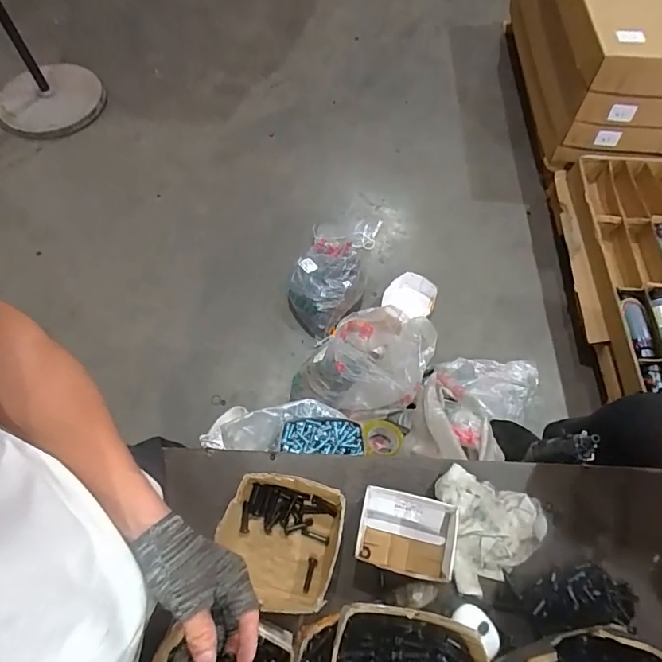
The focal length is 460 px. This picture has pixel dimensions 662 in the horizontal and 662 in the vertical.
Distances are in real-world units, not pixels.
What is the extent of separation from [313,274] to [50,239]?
92.4 cm

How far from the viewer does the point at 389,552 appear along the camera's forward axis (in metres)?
0.600

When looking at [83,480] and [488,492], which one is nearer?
[83,480]

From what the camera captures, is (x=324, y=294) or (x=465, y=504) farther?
(x=324, y=294)

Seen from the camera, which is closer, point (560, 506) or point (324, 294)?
point (560, 506)

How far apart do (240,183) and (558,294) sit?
49.30 inches

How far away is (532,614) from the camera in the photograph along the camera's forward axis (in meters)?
0.579

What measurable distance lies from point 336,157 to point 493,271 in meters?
0.772

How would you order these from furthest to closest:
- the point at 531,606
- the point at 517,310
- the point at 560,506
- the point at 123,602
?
the point at 517,310 > the point at 560,506 > the point at 531,606 > the point at 123,602

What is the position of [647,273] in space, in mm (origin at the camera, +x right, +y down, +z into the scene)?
(984, -179, 1423)

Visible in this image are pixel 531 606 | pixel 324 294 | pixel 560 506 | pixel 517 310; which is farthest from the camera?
pixel 517 310

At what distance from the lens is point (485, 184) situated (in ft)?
5.906

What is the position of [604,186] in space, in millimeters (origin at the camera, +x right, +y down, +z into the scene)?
(991, -524, 1658)

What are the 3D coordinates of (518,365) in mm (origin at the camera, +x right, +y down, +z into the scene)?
(576, 106, 1406)

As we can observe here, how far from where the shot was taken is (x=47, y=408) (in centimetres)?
40.1

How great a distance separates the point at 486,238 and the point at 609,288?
19.84 inches

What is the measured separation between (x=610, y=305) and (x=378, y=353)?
0.711 metres

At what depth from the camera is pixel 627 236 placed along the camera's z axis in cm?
150.6

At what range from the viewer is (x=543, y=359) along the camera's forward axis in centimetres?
151.0

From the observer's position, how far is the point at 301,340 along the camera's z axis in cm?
147.5

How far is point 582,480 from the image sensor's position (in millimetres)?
673

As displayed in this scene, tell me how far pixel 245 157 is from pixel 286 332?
735 mm

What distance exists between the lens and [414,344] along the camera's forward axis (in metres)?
1.207
